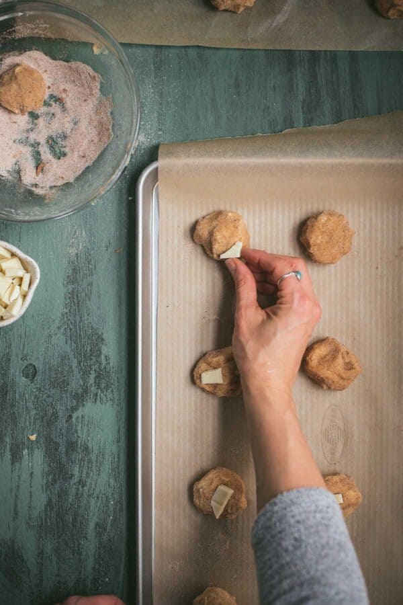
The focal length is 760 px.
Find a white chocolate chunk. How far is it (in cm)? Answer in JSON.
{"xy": [221, 499], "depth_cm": 67.8}
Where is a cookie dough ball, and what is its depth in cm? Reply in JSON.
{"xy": [331, 364], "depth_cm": 68.3}
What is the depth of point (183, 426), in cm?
69.8
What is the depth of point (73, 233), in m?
0.711
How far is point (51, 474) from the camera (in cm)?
71.3
